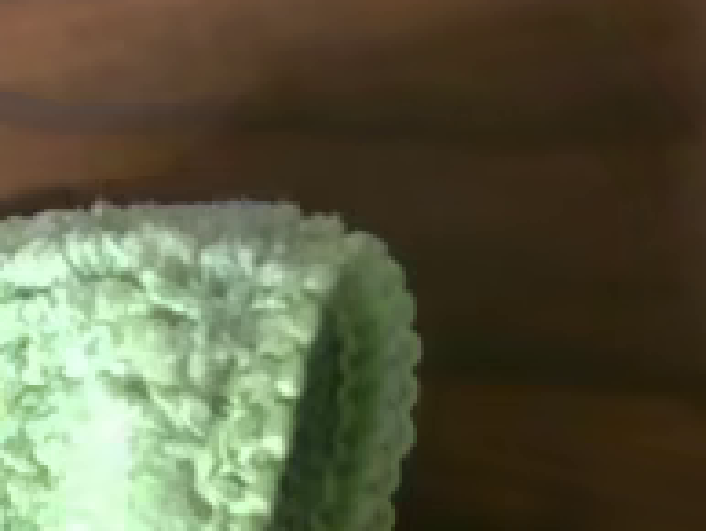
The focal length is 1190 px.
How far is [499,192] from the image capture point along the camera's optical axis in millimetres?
97

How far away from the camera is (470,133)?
0.322 feet

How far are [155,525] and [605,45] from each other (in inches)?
1.91

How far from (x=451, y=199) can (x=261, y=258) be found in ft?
0.056

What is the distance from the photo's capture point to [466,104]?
9.8cm

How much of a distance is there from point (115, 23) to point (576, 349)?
0.053m

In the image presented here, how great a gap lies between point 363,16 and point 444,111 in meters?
0.011

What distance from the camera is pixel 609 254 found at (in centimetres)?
9.3

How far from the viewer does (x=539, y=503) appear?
94 mm

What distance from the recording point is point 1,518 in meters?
0.099

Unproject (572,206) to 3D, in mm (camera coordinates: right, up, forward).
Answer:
(16, 4, 95)

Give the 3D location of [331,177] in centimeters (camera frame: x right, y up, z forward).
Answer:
(-0.2, 0.7, 10.3)

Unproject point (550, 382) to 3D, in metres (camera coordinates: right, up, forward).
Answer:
(0.014, -0.009, 0.094)

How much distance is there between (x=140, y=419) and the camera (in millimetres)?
89

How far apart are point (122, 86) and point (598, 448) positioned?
0.054 m

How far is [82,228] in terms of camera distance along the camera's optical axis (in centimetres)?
9.7

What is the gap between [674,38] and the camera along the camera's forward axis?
3.64 inches
